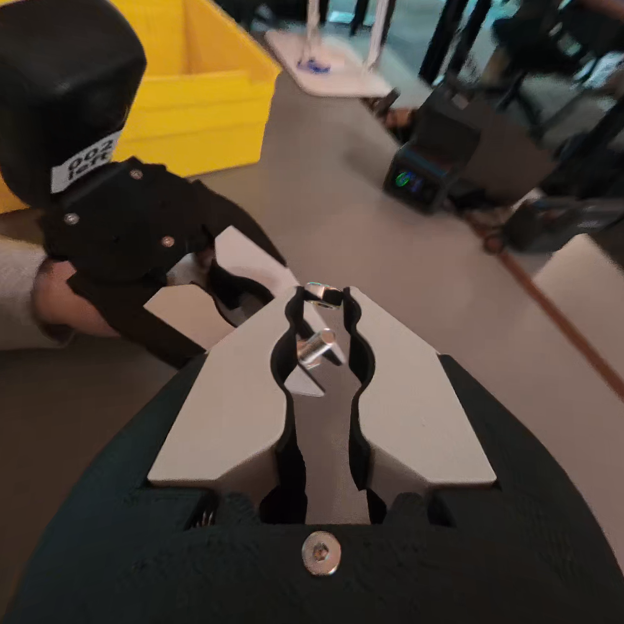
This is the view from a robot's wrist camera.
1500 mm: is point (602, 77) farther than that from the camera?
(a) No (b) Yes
(b) Yes
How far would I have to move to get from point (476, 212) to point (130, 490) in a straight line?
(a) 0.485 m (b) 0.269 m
(a) 0.485 m
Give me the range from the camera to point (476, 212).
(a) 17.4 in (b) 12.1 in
(a) 17.4 in
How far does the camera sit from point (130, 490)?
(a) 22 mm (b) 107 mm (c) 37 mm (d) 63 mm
(d) 63 mm
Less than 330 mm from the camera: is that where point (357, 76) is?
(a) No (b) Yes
(a) No
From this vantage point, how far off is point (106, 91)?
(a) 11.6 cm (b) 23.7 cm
(a) 11.6 cm
